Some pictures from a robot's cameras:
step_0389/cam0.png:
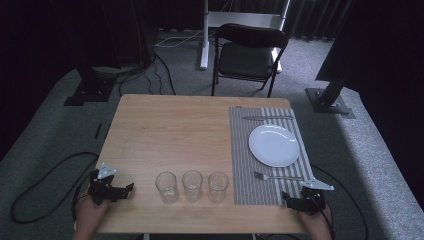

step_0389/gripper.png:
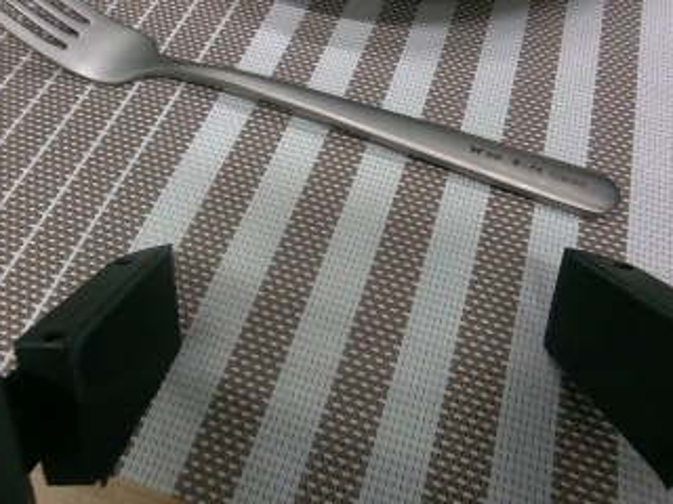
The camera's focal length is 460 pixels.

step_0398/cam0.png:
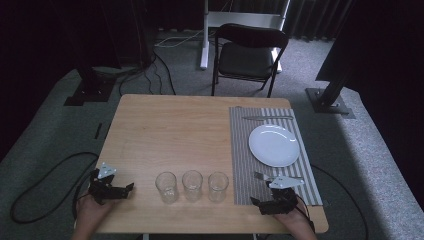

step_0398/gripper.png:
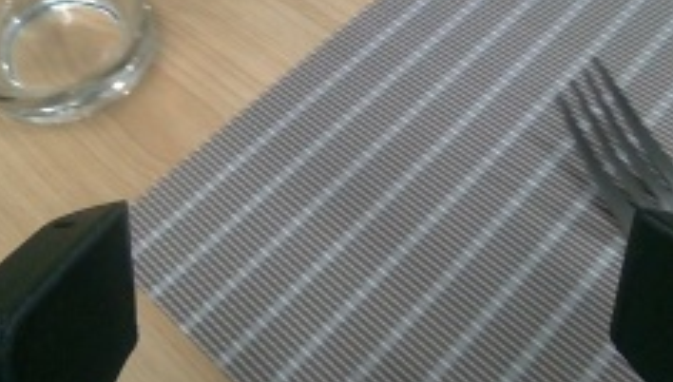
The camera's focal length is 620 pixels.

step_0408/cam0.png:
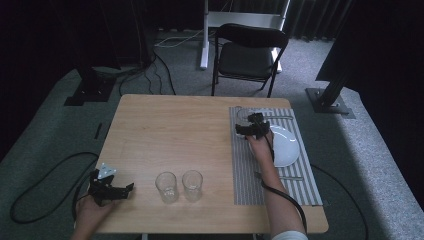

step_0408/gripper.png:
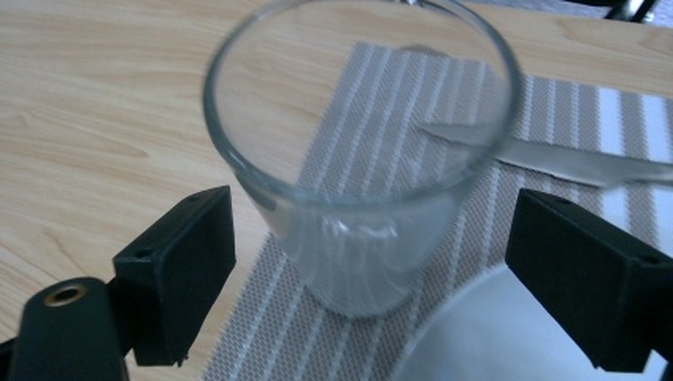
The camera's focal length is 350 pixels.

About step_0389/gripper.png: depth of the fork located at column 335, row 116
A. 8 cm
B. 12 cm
B
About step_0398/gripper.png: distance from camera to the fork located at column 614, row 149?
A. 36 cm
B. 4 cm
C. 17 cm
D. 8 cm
C
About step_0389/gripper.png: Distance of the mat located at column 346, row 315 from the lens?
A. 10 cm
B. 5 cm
A
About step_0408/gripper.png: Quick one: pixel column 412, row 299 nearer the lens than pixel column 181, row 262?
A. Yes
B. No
B
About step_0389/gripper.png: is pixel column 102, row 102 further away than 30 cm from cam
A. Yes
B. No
B
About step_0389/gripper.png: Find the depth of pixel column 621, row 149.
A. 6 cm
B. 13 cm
B
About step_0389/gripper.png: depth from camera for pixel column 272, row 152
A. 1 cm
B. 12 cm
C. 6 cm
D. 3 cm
B
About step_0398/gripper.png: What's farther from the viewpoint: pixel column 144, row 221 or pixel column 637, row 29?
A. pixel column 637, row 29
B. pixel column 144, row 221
A
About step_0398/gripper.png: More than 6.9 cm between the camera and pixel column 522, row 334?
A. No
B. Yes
B
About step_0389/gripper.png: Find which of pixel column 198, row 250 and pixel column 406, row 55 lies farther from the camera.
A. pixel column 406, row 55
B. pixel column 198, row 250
A
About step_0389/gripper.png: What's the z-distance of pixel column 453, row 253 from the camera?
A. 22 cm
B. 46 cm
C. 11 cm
C
